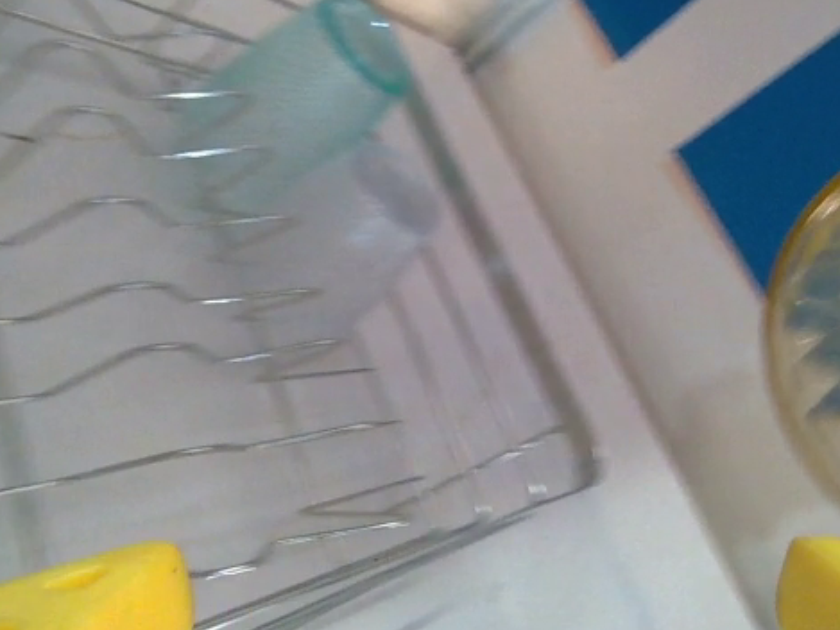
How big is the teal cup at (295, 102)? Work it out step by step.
Real size: about 11.5 cm
Opposite edges: (203, 161), (396, 38)
Size in pixels = sqrt((396 - 203)^2 + (161 - 38)^2) = 229 px
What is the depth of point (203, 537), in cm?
27.7
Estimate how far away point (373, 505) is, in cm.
34.9
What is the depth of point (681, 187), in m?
0.670
